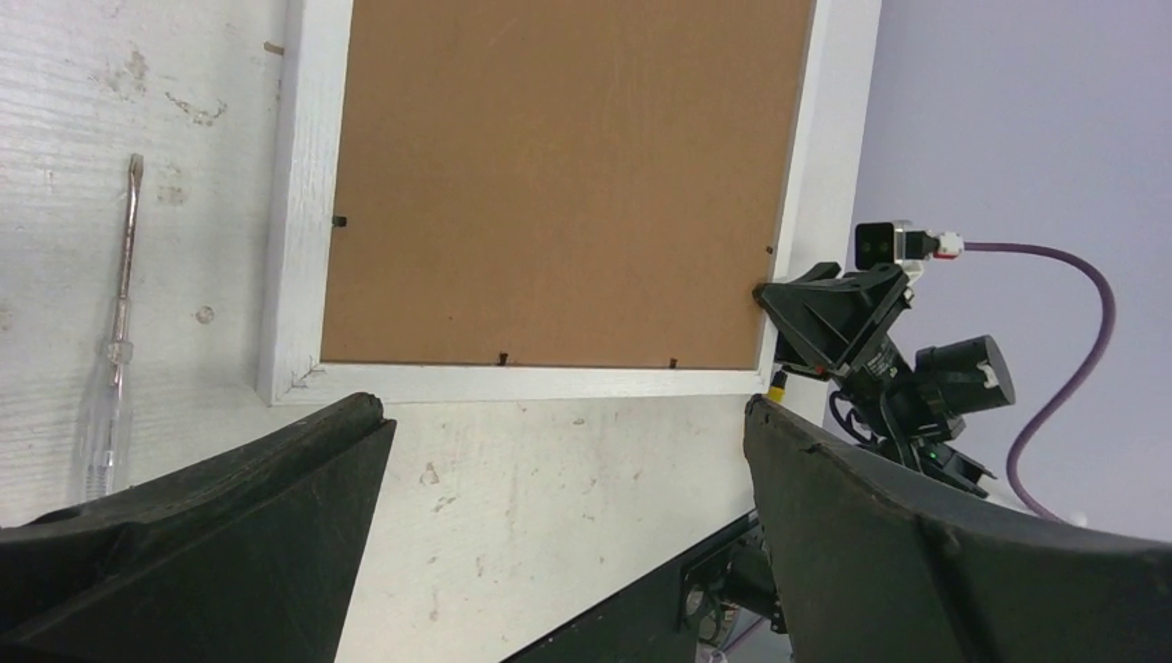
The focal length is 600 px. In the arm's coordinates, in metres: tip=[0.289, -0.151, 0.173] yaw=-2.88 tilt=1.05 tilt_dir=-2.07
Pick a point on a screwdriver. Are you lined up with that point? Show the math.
Screwdriver: at (108, 431)
Going straight down, the gripper lands at: (299, 331)
Gap right in the picture ≈ -0.063 m
Gap up in the picture ≈ -0.032 m
Picture right, in the arm's axes = (cos(yaw), sin(yaw)) = (cos(-2.88), sin(-2.88)) = (-0.966, -0.259)
Picture up, in the arm's axes = (-sin(yaw), cos(yaw)) = (0.259, -0.966)
Move = gap right · picture right + gap up · picture up = -0.063 · (-0.966, -0.259) + (-0.032) · (0.259, -0.966) = (0.053, 0.047) m
Goal = tip + move = (0.289, -0.151) + (0.053, 0.047) = (0.342, -0.104) m
Length of the move = √(0.053² + 0.047²) = 0.071 m
Lined up (within 0.02 m)? 0.071 ≥ 0.02, so no
